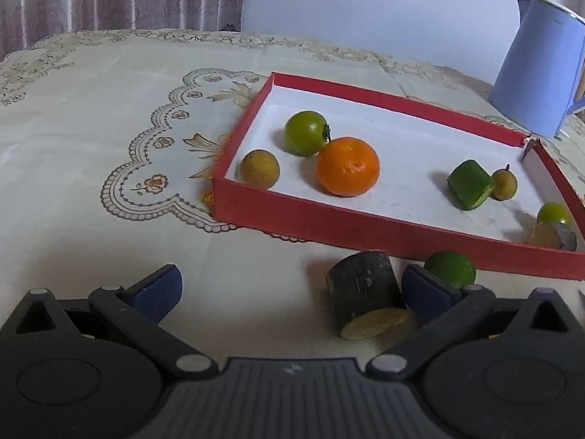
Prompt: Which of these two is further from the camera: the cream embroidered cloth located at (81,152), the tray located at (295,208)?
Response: cream embroidered cloth

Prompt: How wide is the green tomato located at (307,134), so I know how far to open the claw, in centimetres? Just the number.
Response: 3.5

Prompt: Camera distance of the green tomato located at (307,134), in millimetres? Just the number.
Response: 253

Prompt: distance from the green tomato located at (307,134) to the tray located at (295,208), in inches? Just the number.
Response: 3.5

